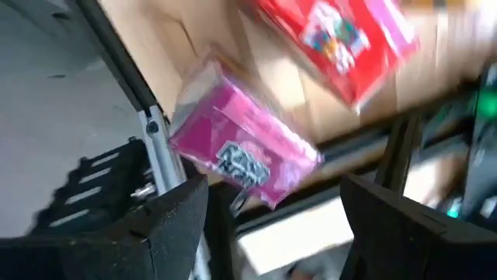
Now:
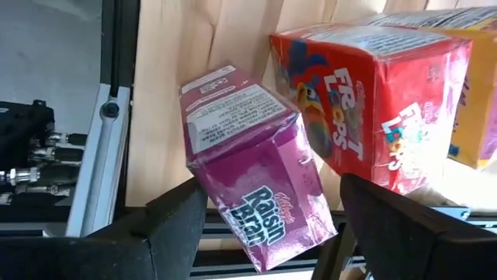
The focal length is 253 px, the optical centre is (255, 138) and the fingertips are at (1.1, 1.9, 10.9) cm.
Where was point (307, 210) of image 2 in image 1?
[278, 148]
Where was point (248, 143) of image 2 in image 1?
[201, 116]
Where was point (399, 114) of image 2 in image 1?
[308, 19]
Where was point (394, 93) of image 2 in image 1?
[293, 8]
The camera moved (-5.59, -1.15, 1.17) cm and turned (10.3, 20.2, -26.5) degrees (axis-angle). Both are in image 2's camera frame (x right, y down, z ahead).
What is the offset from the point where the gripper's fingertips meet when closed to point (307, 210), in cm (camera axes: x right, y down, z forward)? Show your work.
Match in image 1: (278, 148)
Lens distortion: small
With the camera's turn undone = (278, 148) rotated by (-10.3, -20.2, 26.5) degrees = (171, 183)
Shift in x = 171 - 307 = -136 px
Pixels from centre = 171 - 255 = -84 px
Depth = (focal length · move right - pixels from centre · move ahead) / shift = (253 · (-5.59) - (-84) · 1.17) / (-136) = (-1414.27 - (-98.28)) / (-136) = -1315.99 / (-136) = 9.7 cm
Right of the camera = (x - centre x) · depth / focal length = (307 - 255) · 9.7 / 253 = 2.0 cm
Down from the camera = (y - centre y) · depth / focal length = (210 - 138) · 9.7 / 253 = 2.8 cm
From the fingertips = (right, down, depth) - fingertips = (2.0, 2.8, 9.7) - (1.1, 1.9, 10.9) = (0.9, 0.9, -1.2) cm
If I closed now, would that point be between the fingertips? yes
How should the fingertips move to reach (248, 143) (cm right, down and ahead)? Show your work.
Match in image 1: (201, 116)
Lens distortion: small
With the camera's turn undone = (201, 116) rotated by (-10.3, -20.2, 26.5) degrees = (108, 113)
Shift in x = 108 - 248 = -140 px
Pixels from centre = 108 - 255 = -147 px
Depth = (focal length · move right - pixels from centre · move ahead) / shift = (253 · (-5.59) - (-147) · 1.17) / (-140) = (-1414.27 - (-171.99)) / (-140) = -1242.28 / (-140) = 8.9 cm
Right of the camera = (x - centre x) · depth / focal length = (248 - 255) · 8.9 / 253 = -0.2 cm
Down from the camera = (y - centre y) · depth / focal length = (143 - 138) · 8.9 / 253 = 0.2 cm
From the fingertips = (right, down, depth) - fingertips = (-0.2, 0.2, 8.9) - (1.1, 1.9, 10.9) = (-1.3, -1.7, -2.0) cm
If I closed now, would that point be between the fingertips? no
